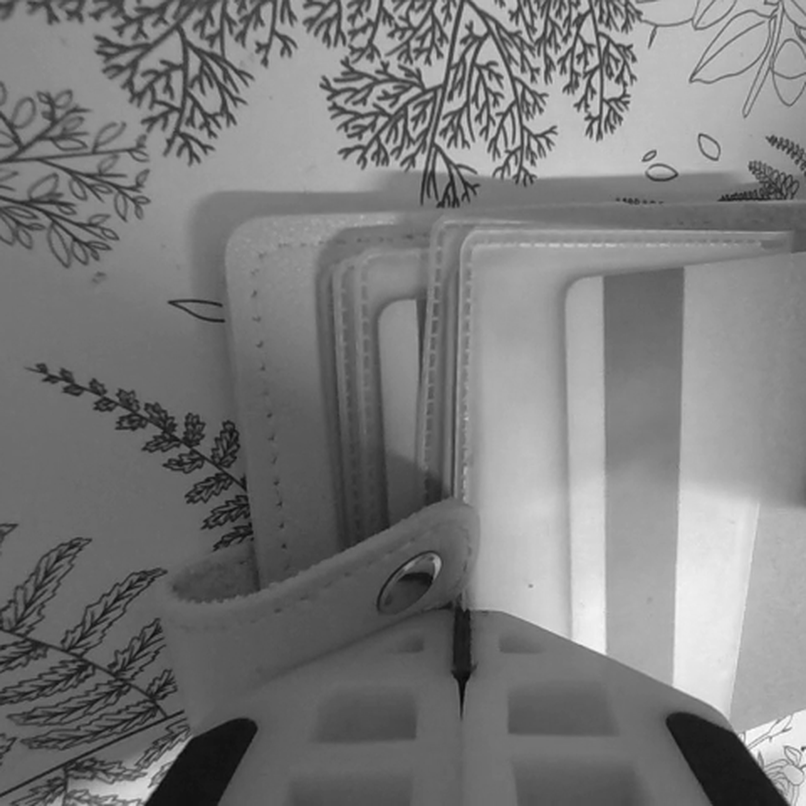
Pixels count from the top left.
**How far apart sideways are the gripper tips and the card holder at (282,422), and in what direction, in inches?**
0.9 inches to the left

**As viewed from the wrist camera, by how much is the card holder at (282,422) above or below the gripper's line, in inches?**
1.4 inches up

